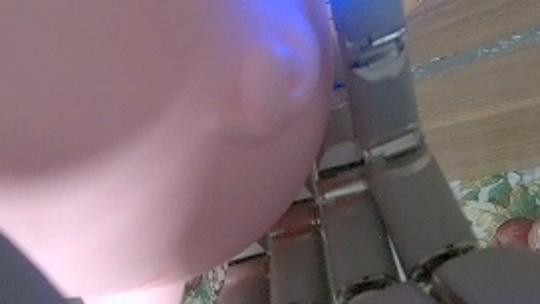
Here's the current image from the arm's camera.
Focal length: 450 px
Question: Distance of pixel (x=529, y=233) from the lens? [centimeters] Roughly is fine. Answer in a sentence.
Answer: I'd estimate 47 cm.

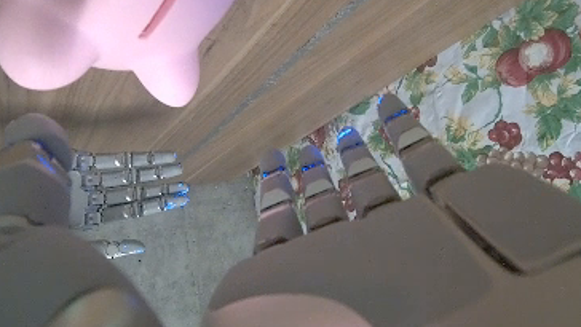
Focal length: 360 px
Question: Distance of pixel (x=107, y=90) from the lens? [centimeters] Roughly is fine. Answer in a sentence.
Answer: I'd estimate 44 cm.

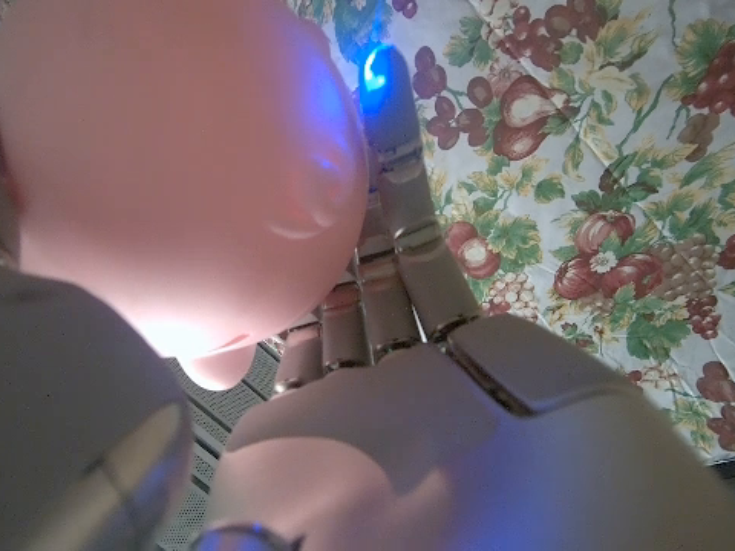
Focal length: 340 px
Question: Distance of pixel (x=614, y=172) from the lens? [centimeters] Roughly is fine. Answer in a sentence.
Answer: I'd estimate 47 cm.

